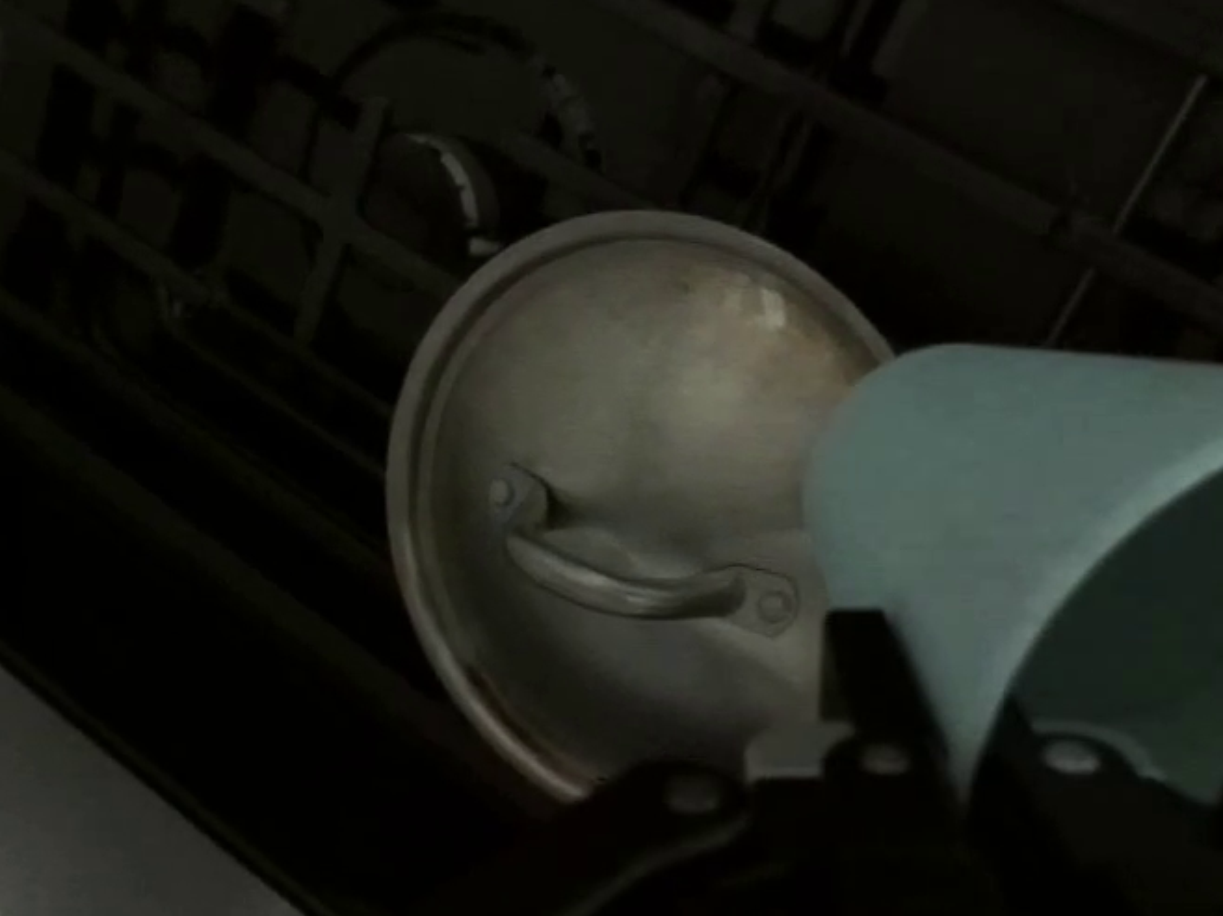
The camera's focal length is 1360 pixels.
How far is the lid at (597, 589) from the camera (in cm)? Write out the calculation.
True size ≈ 19.4 cm
Edges: (552, 794), (680, 213)
Size in pixels = sqrt((680 - 552)^2 + (794 - 213)^2) = 595 px
Distance from the camera = focal length * true size / size in pixels = 1360 * 19.4 / 595 = 44.3 cm
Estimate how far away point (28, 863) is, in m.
0.430
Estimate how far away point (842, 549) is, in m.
0.194
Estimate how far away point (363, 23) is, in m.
0.478
